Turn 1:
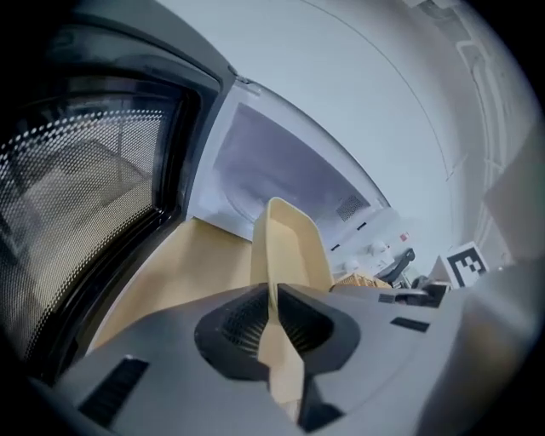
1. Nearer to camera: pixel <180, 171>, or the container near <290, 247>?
pixel <180, 171>
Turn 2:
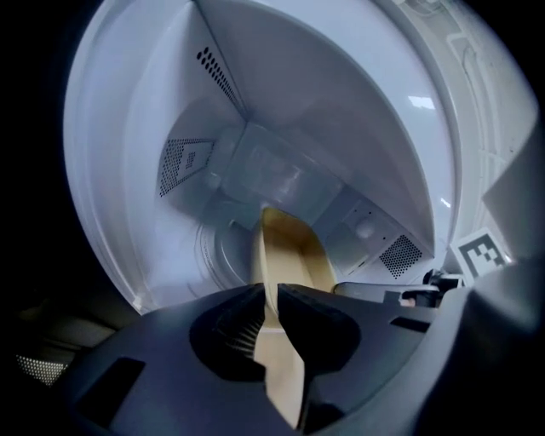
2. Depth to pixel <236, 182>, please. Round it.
30 cm
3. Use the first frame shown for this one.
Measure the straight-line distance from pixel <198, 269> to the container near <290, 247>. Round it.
15 cm
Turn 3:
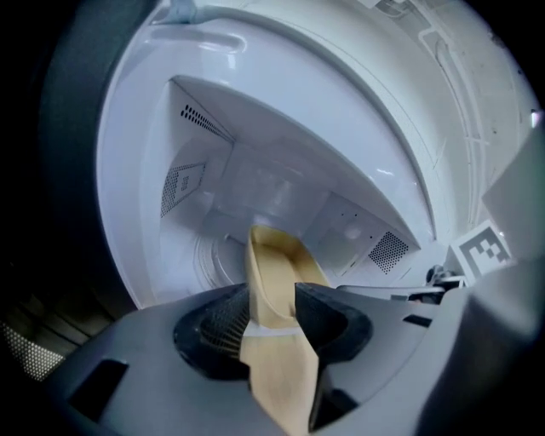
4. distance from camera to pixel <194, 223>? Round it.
22 cm
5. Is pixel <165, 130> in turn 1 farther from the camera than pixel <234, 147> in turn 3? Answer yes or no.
no
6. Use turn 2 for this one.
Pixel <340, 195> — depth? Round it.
32 cm
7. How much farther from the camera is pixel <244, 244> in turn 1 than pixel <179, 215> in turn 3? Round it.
11 cm
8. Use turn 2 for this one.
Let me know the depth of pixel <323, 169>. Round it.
29 cm
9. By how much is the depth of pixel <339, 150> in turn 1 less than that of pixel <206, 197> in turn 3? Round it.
11 cm
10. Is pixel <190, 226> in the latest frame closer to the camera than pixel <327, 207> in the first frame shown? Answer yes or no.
yes
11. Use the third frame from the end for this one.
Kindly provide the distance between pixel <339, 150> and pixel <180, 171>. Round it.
21 cm
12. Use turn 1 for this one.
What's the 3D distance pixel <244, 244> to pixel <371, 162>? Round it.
29 cm
